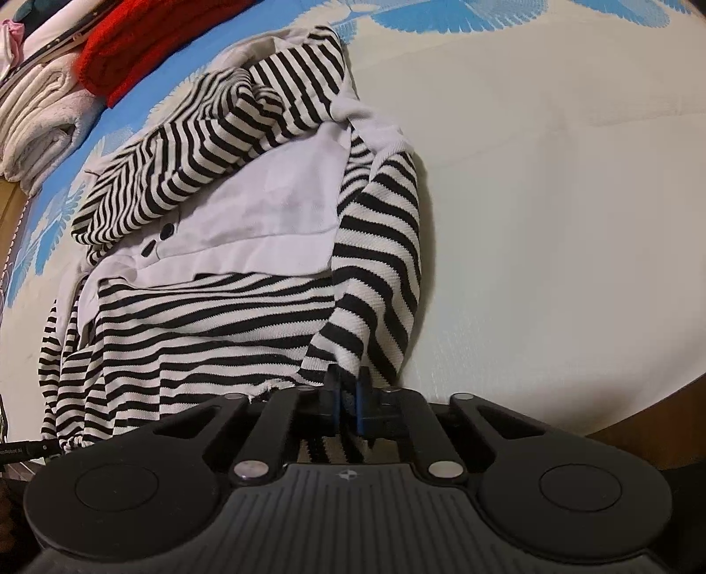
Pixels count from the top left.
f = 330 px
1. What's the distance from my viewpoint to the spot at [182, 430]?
Around 7.1cm.
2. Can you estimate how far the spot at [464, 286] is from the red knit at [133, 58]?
Around 98.6cm.
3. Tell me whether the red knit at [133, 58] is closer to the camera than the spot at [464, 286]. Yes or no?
No.
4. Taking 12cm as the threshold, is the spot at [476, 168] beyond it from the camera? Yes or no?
Yes.
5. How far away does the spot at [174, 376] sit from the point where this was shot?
Around 21.0cm.
